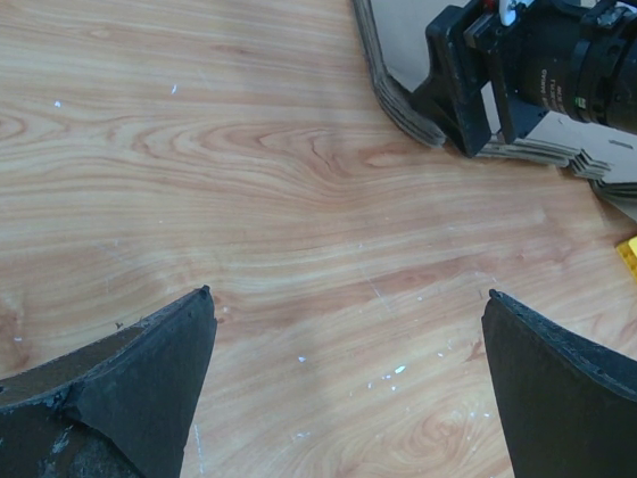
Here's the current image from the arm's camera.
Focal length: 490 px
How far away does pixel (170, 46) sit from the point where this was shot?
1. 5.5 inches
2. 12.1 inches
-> 2. 12.1 inches
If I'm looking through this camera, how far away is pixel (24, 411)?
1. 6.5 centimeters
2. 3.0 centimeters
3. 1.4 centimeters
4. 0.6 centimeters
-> 1. 6.5 centimeters
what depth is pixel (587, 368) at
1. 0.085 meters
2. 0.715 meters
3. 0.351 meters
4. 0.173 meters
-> 1. 0.085 meters
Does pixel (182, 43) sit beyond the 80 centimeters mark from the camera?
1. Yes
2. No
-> 2. No
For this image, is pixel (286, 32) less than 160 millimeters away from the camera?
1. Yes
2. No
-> 2. No
